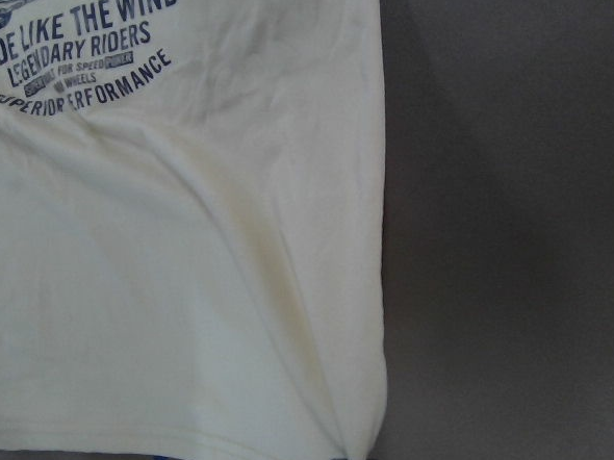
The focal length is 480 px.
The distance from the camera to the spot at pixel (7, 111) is 0.31 metres.
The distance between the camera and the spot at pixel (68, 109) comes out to 0.30 metres.
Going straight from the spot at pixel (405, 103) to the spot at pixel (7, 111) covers 0.25 metres.
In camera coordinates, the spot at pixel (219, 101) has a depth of 0.27 metres.
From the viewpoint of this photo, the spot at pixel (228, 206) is 0.26 metres away.
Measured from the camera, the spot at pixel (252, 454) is 0.26 metres away.
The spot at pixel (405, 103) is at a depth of 0.24 metres.
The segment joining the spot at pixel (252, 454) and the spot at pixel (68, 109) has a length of 0.23 metres.
